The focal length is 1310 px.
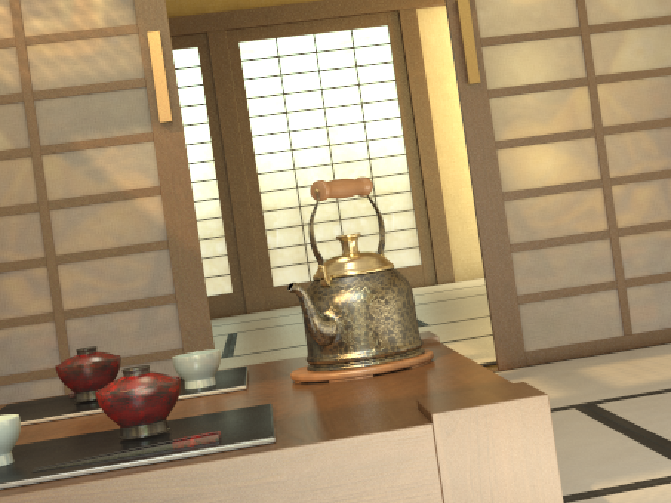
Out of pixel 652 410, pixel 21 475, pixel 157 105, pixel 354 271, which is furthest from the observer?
pixel 157 105

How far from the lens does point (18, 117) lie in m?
4.41

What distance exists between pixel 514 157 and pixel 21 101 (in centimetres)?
164

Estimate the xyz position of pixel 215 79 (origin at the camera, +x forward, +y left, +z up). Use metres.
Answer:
(10.38, 0.93, 1.35)

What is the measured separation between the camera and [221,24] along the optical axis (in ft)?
34.0

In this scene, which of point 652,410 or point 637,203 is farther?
point 637,203

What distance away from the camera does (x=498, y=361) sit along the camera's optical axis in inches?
177

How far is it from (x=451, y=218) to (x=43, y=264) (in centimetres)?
642

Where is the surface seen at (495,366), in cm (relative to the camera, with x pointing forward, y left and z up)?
(470, -57, -41)

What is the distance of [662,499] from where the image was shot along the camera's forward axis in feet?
7.58

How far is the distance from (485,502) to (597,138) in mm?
3257

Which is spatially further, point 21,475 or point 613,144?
point 613,144

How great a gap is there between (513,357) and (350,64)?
248 inches

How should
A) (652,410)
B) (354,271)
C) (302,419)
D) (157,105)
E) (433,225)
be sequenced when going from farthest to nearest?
(433,225), (157,105), (652,410), (354,271), (302,419)

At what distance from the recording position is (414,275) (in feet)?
34.5

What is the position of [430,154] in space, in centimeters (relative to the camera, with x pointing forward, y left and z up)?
(1048, -76, 78)

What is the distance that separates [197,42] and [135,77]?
6.09 m

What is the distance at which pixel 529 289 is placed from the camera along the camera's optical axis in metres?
4.51

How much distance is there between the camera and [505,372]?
174 inches

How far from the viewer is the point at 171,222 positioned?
443cm

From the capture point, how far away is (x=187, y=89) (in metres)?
10.4

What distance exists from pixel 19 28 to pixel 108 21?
0.28 metres
